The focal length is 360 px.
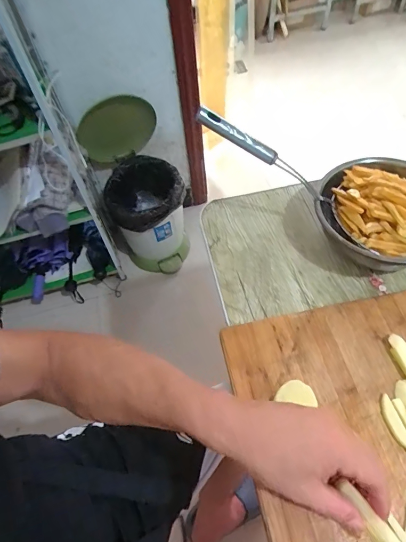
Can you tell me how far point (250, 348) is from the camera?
427 mm

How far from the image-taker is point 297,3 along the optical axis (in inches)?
81.82

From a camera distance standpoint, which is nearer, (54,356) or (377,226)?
(54,356)

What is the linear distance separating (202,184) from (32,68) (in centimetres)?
76.3

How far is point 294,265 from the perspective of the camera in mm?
510

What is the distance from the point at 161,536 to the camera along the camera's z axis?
1.696 ft

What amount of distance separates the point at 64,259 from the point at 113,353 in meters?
1.056

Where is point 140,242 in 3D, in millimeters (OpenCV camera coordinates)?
(-219, -99, 1280)

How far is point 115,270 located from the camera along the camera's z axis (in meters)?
1.339

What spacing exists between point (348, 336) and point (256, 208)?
247mm

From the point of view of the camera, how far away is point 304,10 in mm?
2072

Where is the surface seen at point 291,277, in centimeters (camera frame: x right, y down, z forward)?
(12.2, 0.9, 49.9)

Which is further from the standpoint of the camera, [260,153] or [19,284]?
[19,284]

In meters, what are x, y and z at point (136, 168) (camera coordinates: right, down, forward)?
(-0.226, -0.350, 1.238)

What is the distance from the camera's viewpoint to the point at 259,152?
45.4 cm

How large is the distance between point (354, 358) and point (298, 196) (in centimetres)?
28.6

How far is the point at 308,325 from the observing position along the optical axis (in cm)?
44.0

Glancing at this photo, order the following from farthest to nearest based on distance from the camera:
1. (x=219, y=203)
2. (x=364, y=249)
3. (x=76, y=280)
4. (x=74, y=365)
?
(x=76, y=280), (x=219, y=203), (x=364, y=249), (x=74, y=365)

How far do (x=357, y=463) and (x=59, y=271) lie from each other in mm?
1261

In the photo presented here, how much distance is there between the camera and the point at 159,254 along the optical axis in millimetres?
1354

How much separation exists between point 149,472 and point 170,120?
0.983m

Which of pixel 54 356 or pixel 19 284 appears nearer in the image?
pixel 54 356

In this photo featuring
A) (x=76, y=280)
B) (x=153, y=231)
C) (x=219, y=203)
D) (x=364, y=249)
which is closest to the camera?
(x=364, y=249)
